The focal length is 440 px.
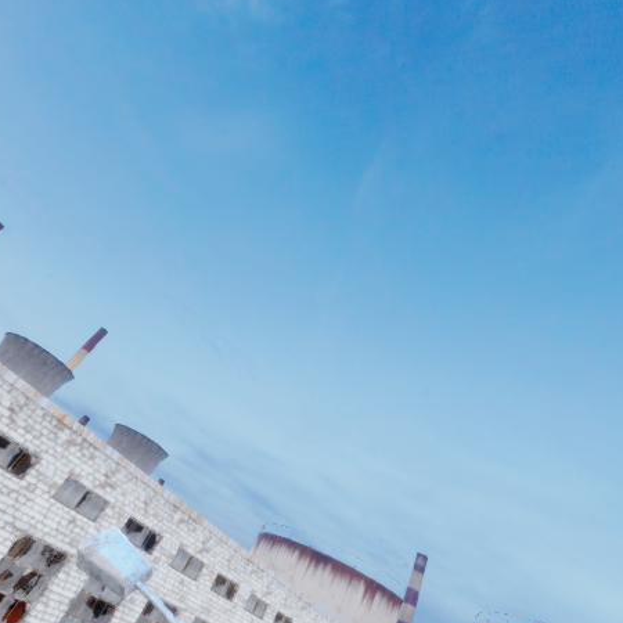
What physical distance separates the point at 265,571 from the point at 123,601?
11.7 m

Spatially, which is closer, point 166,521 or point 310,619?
point 166,521

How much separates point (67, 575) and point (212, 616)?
38.8ft

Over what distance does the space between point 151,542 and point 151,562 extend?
1000 inches

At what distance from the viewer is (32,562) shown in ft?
220

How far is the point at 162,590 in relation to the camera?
85.2ft

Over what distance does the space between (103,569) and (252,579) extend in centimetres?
3157

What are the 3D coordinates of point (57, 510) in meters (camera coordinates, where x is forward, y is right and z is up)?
(20.98, -11.31, -8.96)

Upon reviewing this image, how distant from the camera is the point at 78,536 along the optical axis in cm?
2182

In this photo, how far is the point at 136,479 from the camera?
24.2 m

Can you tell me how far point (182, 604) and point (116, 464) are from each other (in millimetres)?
10646

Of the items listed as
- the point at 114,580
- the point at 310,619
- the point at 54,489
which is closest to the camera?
the point at 114,580

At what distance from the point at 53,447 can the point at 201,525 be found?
11.3 metres

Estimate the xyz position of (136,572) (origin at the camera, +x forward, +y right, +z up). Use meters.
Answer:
(5.27, -1.97, -2.99)

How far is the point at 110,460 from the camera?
2291 centimetres

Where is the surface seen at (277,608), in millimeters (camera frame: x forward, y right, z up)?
(34924, -2421, -22983)

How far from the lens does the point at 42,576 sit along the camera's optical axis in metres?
38.8

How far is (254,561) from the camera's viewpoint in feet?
105

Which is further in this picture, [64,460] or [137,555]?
[64,460]

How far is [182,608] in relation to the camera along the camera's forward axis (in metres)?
27.2

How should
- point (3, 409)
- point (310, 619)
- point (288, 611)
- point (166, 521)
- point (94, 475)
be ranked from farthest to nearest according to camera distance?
point (310, 619)
point (288, 611)
point (166, 521)
point (94, 475)
point (3, 409)

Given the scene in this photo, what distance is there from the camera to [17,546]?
3679 cm

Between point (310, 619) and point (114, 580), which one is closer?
point (114, 580)
